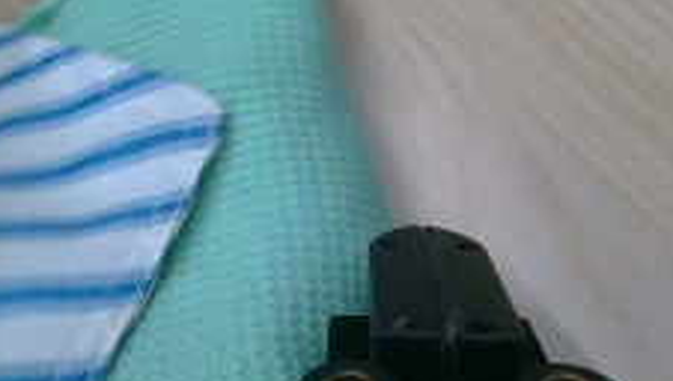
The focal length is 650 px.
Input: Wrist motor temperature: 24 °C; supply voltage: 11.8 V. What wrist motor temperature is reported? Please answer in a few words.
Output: 24 °C
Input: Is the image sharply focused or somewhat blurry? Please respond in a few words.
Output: It is somewhat blurry.
Input: Calculate the distance from the green weave at x=263, y=263 to the spot at pixel x=117, y=55. Measure in centimetres. No need to be exact. Leave out the unit.
Output: 8
Input: The green weave at x=263, y=263 vs the spot at pixel x=638, y=114, which is nearer the lens?
Output: green weave at x=263, y=263
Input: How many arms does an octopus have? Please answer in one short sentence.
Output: An octopus has eight arms.
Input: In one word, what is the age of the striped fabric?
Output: Unknown
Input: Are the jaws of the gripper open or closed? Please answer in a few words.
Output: The jaws are closed.
Input: Of the spot at pixel x=117, y=55 and the spot at pixel x=72, y=322, which has the smaller depth?
Output: spot at pixel x=72, y=322
Input: What's the distance to the spot at pixel x=471, y=66 from the camera position in centimetres? No need to be exact. Leave out the unit.
Output: 15
